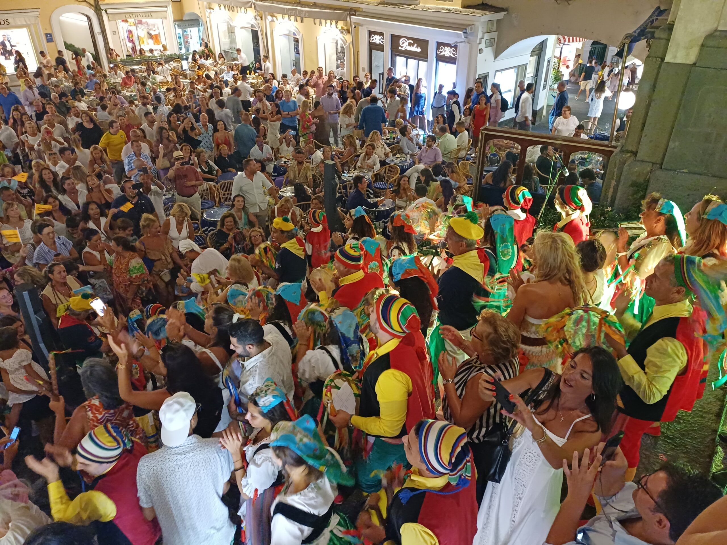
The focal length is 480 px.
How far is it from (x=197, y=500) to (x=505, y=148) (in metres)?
9.24

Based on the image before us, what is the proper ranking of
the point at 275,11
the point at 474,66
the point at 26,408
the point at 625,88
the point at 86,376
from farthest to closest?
the point at 275,11
the point at 474,66
the point at 625,88
the point at 26,408
the point at 86,376

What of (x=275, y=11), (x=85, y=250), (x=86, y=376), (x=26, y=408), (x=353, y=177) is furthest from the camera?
(x=275, y=11)

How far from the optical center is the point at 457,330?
3545 mm

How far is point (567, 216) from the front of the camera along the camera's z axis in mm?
4750

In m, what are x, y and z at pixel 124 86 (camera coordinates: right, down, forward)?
(-8.59, -6.70, 17.22)

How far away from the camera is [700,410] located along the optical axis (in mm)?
4238

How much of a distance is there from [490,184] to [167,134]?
216 inches

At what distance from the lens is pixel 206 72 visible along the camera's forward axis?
719 inches

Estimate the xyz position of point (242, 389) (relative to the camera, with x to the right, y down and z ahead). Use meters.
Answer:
(-0.78, 0.75, 3.09)

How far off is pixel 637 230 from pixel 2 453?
21.2 feet

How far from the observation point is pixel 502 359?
2.73 m

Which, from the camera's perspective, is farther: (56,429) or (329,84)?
(329,84)

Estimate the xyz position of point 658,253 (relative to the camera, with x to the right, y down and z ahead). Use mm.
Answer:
(2462, -158, 3996)

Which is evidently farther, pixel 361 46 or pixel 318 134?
pixel 361 46

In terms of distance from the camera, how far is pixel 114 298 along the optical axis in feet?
17.4

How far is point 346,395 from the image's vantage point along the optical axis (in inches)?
120

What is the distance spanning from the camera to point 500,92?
14.6 m

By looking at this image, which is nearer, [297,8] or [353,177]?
[353,177]

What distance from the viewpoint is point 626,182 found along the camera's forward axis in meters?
7.56

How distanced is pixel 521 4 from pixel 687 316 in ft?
42.5

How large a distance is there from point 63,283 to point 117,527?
2.96 m

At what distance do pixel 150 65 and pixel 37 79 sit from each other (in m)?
4.44
